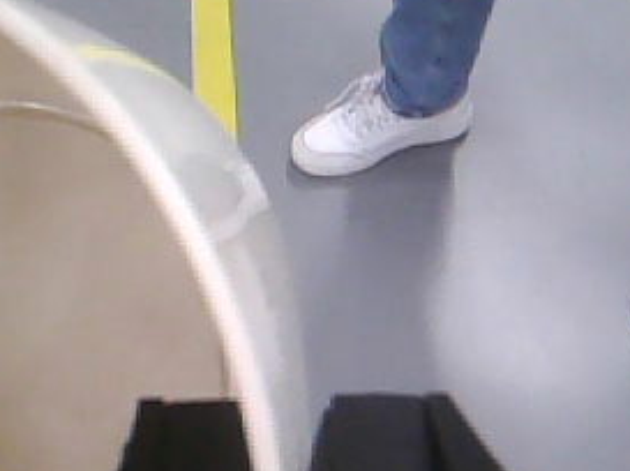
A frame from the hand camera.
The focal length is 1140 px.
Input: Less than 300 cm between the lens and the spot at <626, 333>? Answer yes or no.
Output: Yes
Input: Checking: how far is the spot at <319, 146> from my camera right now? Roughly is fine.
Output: Around 141 cm
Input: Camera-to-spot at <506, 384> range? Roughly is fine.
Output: Around 124 cm
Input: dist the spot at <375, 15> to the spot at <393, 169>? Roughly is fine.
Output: Around 28 cm
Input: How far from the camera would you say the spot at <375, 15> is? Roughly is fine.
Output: Around 158 cm
